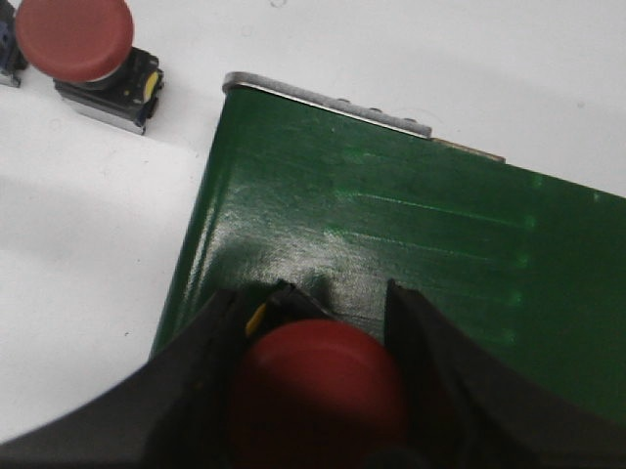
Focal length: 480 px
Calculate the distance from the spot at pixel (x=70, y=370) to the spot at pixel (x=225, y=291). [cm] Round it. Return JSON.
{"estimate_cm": 14}
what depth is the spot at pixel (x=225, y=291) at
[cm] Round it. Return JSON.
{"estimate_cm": 12}
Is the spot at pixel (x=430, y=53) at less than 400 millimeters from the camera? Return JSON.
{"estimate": true}
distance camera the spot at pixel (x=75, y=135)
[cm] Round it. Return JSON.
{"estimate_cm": 23}
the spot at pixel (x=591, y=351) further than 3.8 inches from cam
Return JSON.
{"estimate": true}
